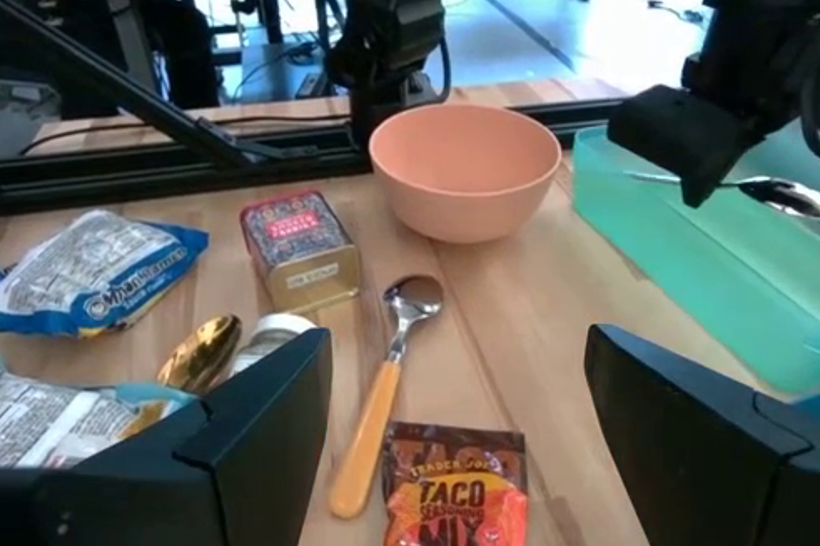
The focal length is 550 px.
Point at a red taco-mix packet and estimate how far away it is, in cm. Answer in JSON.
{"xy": [453, 468], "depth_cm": 29.1}
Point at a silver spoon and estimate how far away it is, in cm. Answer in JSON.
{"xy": [413, 294], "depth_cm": 39.2}
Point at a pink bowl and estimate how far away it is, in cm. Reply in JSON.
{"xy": [465, 157], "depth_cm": 49.0}
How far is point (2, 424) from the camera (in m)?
0.252
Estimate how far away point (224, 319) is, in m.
0.339
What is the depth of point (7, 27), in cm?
38.8
